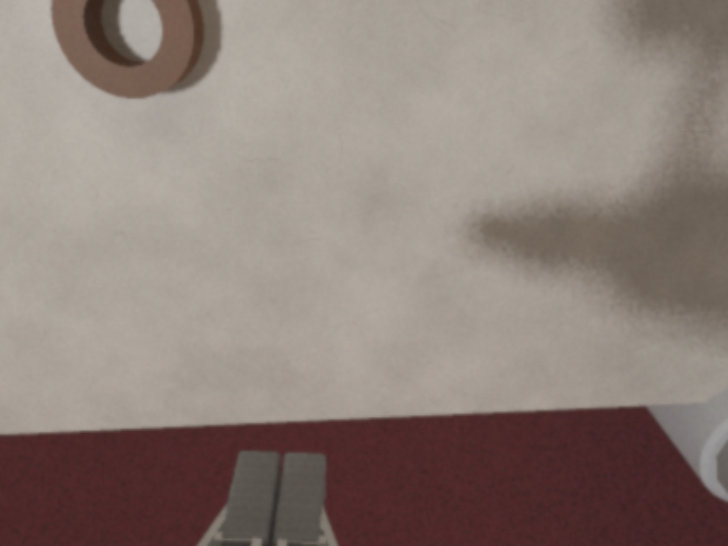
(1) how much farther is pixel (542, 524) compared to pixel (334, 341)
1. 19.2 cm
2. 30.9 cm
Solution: 1
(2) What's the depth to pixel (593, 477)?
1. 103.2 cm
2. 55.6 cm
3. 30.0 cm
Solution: 2
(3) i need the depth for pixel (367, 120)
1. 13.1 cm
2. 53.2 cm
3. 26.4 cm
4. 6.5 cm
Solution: 3
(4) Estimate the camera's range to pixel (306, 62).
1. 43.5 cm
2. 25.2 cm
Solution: 2
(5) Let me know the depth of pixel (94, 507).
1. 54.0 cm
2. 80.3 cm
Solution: 1
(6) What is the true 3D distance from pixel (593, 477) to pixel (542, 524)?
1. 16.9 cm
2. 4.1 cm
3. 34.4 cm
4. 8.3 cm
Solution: 4
